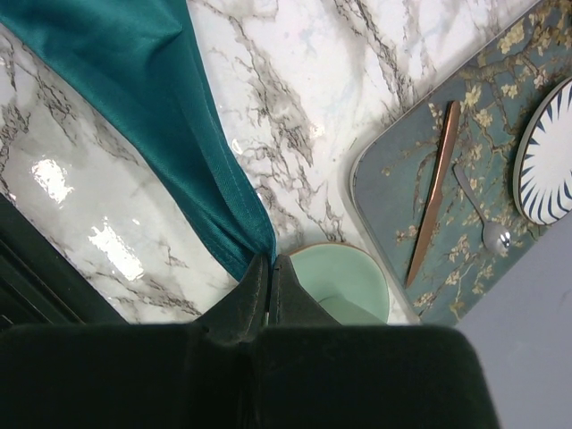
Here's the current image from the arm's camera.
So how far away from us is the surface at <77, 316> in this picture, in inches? 10.8 in
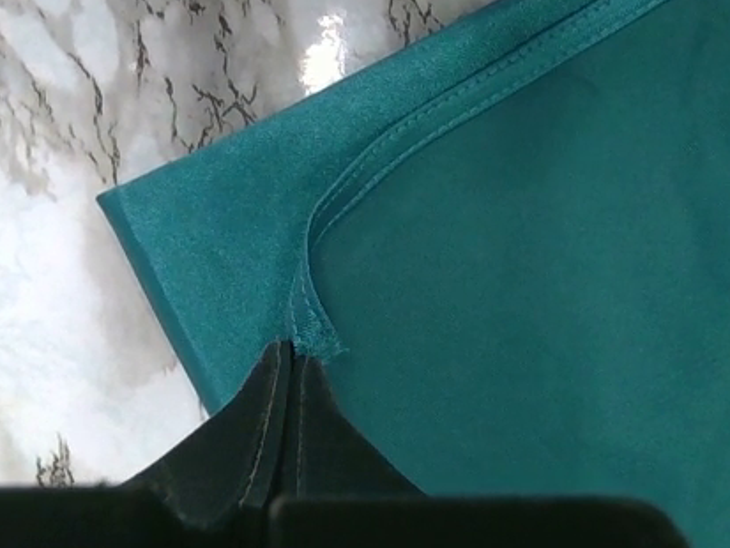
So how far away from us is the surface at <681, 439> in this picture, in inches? 7.4 in
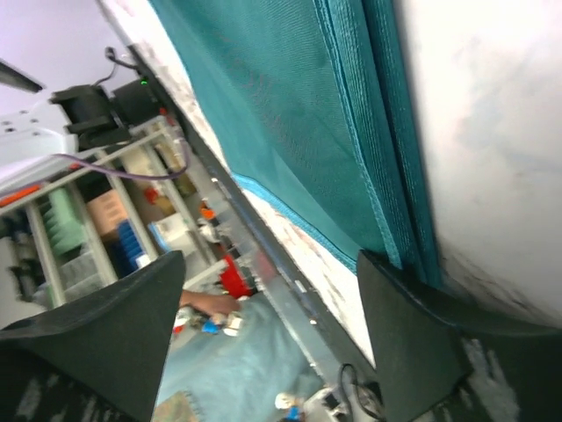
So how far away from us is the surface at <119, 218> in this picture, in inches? 101.1 in
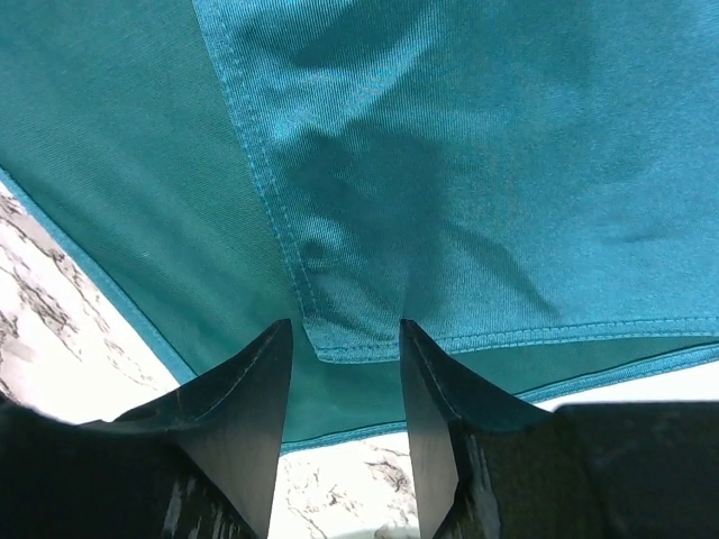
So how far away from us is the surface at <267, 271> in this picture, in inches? 6.0 in
